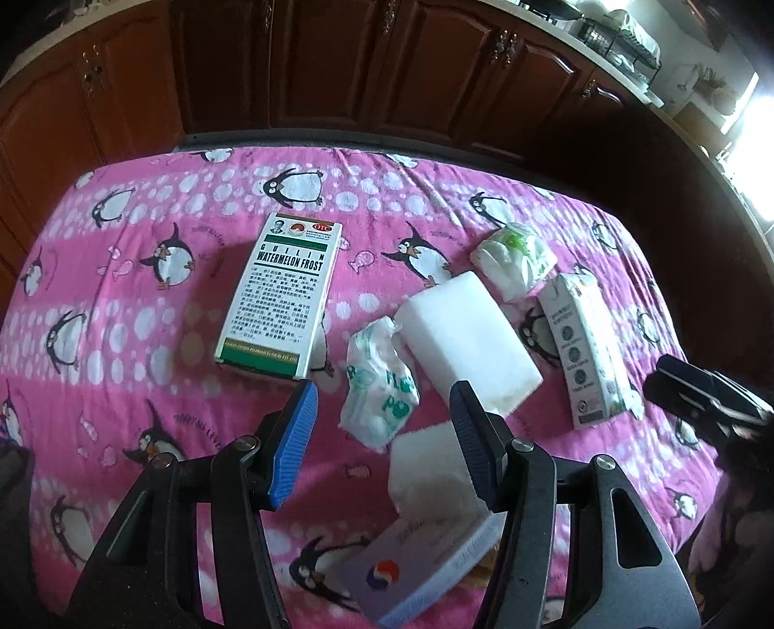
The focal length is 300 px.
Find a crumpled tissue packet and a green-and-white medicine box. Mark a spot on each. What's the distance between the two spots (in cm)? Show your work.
Crumpled tissue packet: at (378, 387), depth: about 13.2 cm
Green-and-white medicine box: at (280, 295), depth: about 15.6 cm
Difference in the image plane: about 6.9 cm
Depth difference = 15.6 - 13.2 = 2.4 cm
Distance = sqrt(difference in the image plane^2 + depth difference^2) = sqrt(6.9^2 + 2.4^2) = 7.3 cm
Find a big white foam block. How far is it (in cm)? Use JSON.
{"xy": [464, 338], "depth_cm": 16.4}
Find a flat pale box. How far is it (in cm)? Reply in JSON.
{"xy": [415, 570], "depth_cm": 9.8}
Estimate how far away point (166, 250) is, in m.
0.179
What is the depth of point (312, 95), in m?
0.861
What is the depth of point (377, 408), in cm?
13.2
